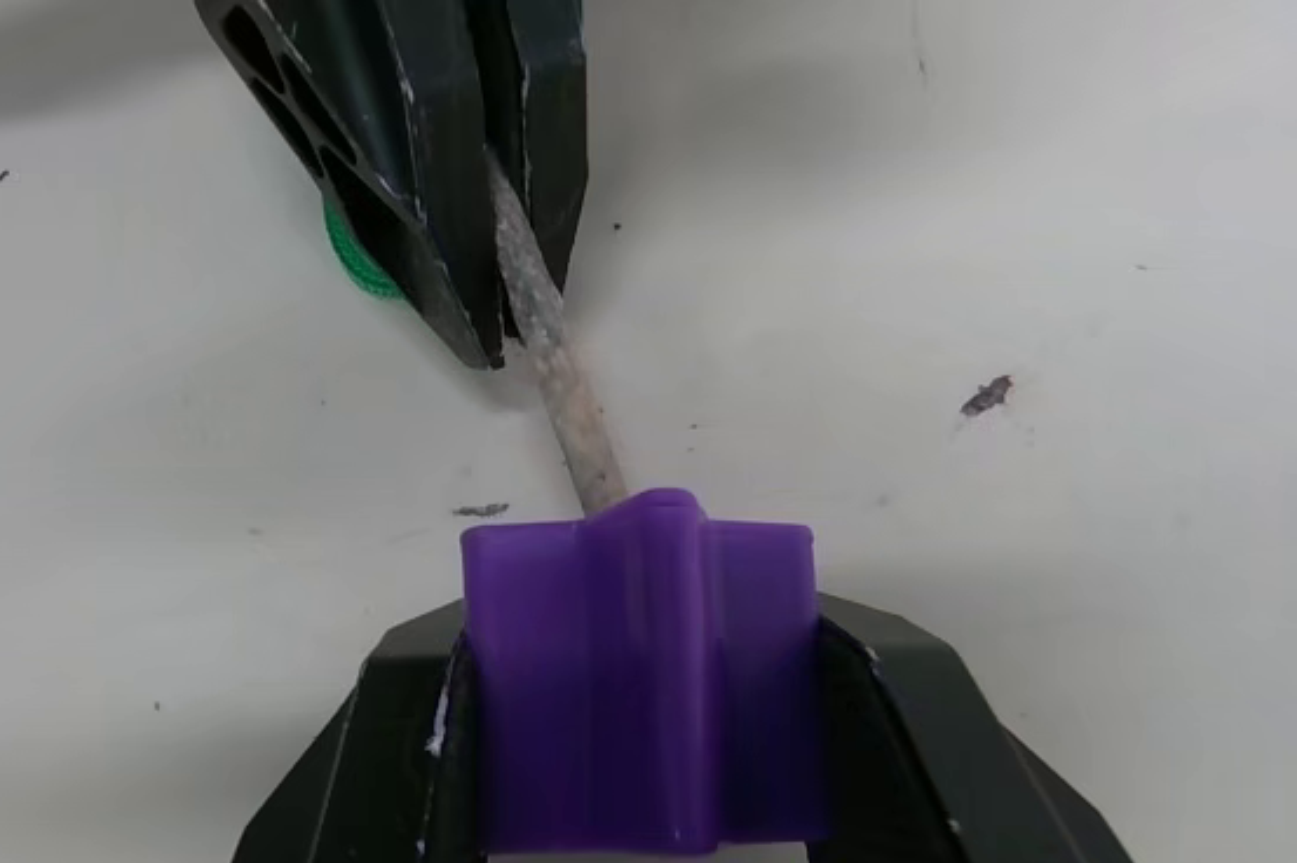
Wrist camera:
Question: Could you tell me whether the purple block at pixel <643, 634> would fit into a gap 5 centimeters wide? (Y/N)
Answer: Y.

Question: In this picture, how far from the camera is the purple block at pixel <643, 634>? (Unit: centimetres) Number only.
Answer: 7.5

